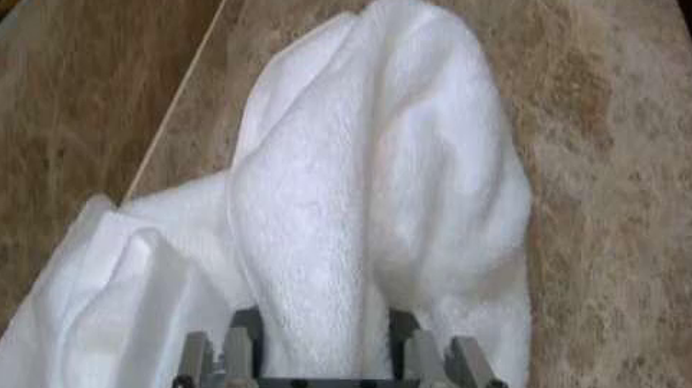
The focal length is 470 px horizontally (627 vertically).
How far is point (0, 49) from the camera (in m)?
0.234
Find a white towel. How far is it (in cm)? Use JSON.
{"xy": [371, 194], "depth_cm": 20.1}
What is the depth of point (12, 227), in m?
0.244
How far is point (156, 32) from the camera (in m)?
0.352
